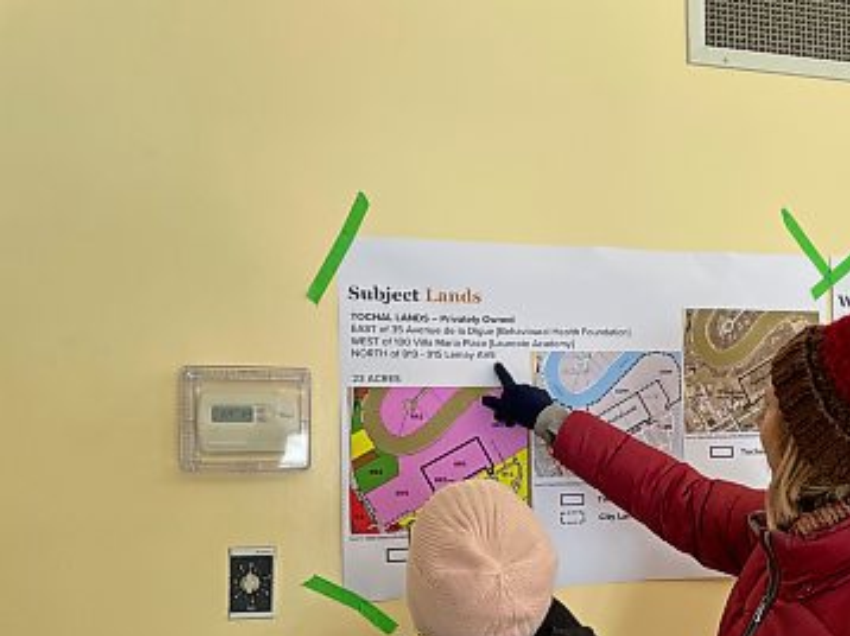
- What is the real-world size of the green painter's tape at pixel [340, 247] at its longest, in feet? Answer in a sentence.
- End to end, the green painter's tape at pixel [340, 247] spans about 0.6 ft.
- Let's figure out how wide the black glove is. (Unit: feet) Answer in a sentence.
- The real width of the black glove is roughly 0.3 ft.
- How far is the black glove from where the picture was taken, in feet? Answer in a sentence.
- The black glove has a depth from the camera of 8.3 ft.
